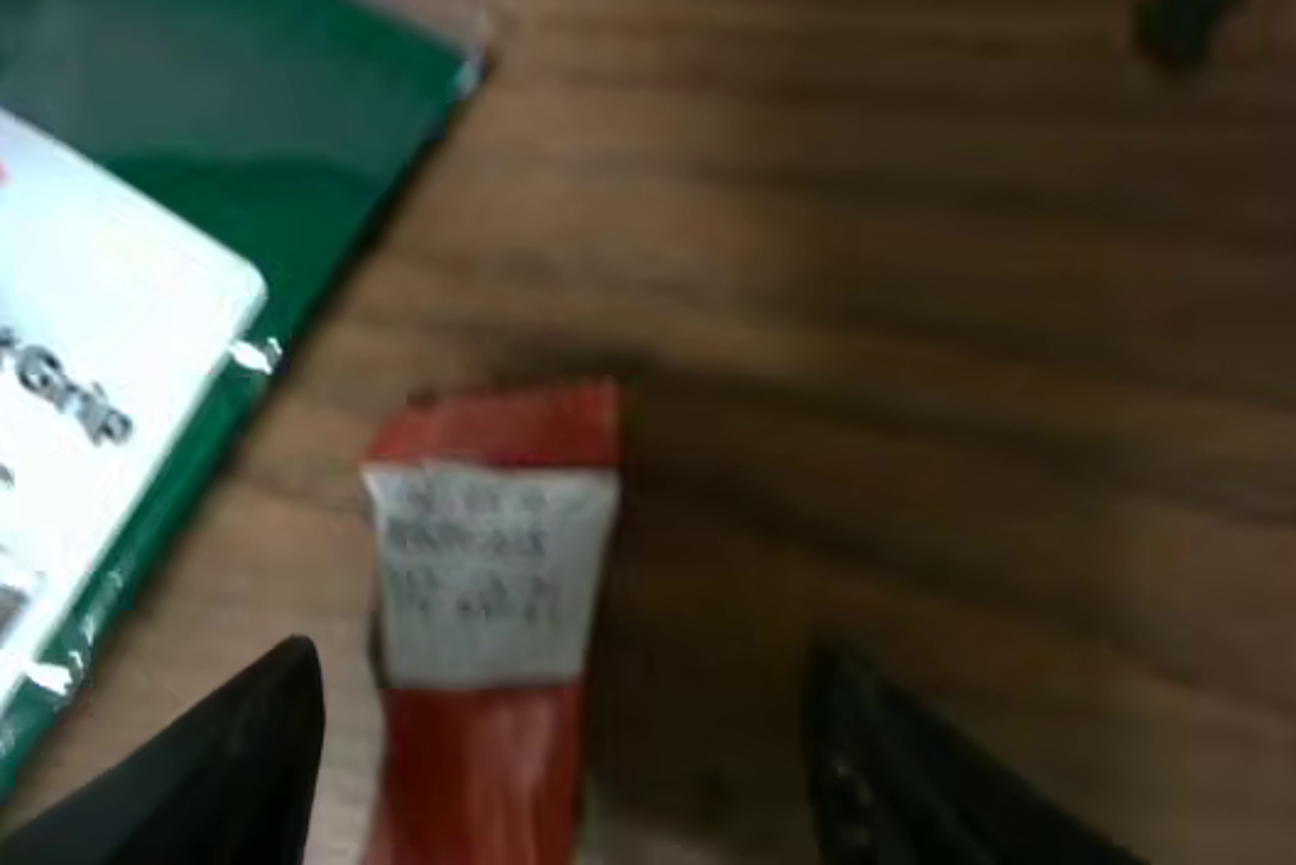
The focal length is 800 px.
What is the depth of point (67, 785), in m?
0.12
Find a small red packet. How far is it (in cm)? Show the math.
Location: (491, 594)
Edge pixels: (376, 621), (591, 621)
Apparent span = 591 - 376 = 215 px
True span ~ 2.5 cm
Distance = focal length * true span / apparent span = 800 * 2.5 / 215 = 9.3 cm
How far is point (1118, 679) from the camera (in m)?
0.09
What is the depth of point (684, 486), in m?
0.10
